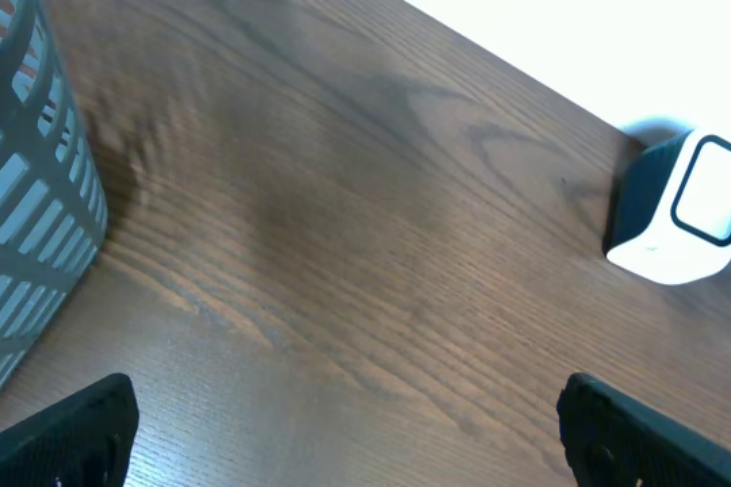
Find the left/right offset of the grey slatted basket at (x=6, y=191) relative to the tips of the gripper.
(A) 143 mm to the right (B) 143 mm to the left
B

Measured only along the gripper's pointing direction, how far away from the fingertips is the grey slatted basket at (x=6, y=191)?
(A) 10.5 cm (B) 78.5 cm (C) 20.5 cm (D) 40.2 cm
A

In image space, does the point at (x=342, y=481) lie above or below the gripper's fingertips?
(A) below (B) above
A

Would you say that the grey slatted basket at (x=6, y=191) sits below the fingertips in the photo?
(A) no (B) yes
A

